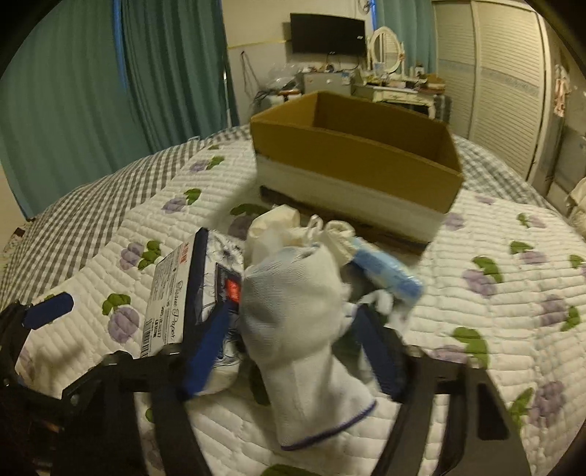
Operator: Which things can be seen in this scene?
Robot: The scene shows a bed with a patterned cover, an open cardboard box, several packaged items, curtains, an oval mirror, a dark screen and black gripper parts.
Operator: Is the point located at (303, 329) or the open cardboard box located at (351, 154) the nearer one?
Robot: Comparing the point located at (303, 329) with the open cardboard box located at (351, 154), the nearer to the camera is the point located at (303, 329).
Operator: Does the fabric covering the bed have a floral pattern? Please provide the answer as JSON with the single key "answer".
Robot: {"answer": "yes"}
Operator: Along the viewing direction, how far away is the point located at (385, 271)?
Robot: The estimated depth of the point located at (385, 271) from the camera is 153 millimetres.
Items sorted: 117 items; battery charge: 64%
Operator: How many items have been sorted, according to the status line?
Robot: 117 items
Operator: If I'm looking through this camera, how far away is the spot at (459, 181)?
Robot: The photo places the spot at (459, 181) at a depth of 148 millimetres.
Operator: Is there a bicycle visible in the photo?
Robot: No, there is not.
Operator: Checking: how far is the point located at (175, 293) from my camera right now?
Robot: Measured from the camera, the point located at (175, 293) is 132 millimetres away.
